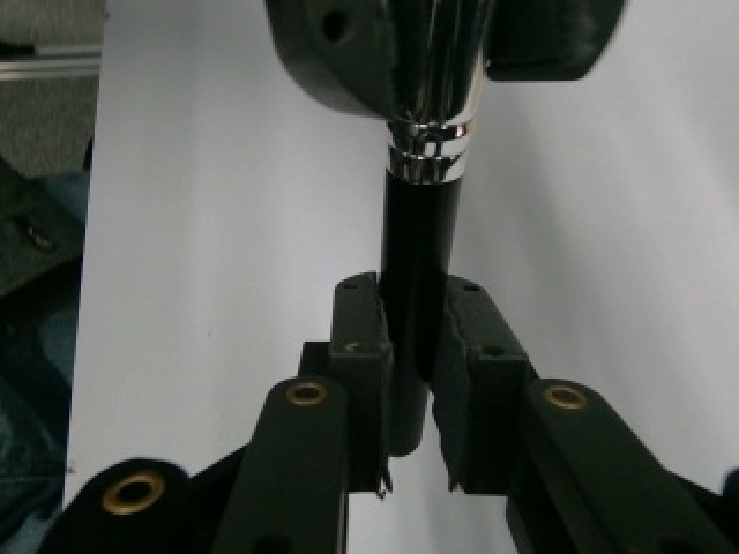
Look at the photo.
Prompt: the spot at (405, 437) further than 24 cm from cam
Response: No

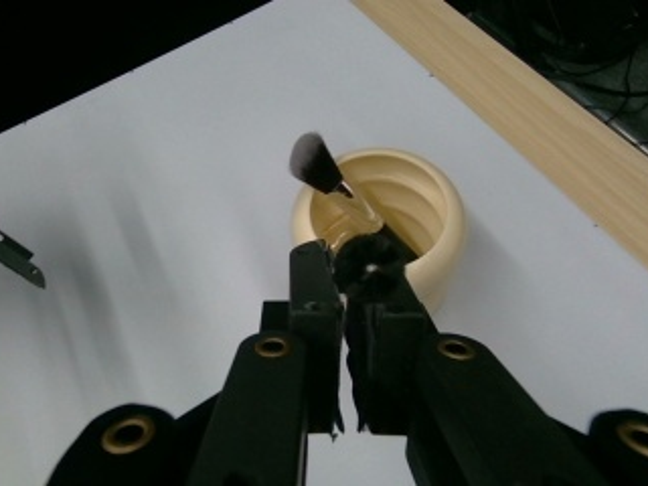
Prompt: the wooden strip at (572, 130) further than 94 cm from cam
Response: No

